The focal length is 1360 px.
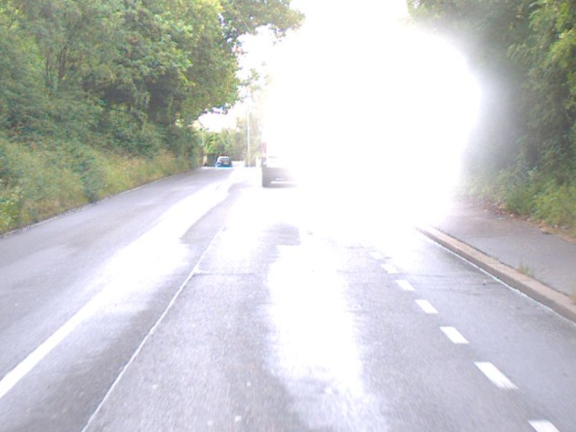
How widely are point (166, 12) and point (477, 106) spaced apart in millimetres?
34727

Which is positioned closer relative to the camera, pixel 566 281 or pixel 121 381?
pixel 121 381

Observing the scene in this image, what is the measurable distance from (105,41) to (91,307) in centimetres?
3408

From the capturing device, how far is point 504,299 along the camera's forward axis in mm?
13332

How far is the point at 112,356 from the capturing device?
9.77 metres

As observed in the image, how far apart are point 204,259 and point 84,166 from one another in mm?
23104

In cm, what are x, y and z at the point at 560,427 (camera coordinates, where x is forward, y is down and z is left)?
(735, 108, -146)

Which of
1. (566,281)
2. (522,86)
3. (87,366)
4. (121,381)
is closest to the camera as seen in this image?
(121,381)

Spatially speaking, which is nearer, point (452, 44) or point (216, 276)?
point (216, 276)

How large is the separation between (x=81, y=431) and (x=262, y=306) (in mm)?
5636

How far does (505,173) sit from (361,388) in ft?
65.7

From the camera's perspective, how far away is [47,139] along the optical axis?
131 ft

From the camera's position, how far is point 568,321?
11.9m

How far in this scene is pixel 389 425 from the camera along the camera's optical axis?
735 cm

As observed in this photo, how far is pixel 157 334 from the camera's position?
34.9ft

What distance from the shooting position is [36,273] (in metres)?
17.1

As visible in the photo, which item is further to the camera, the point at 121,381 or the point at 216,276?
the point at 216,276

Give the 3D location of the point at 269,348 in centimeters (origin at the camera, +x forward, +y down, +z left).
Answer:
(1008, 93, 14)

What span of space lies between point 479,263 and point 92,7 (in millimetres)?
28354

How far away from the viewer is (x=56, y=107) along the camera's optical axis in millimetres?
41662

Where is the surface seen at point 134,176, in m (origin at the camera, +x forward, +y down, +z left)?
(51.43, -1.41, 5.82)

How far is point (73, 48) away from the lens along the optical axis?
43959 mm

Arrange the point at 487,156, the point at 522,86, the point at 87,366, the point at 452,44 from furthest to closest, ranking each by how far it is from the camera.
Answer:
the point at 487,156 > the point at 522,86 > the point at 452,44 > the point at 87,366
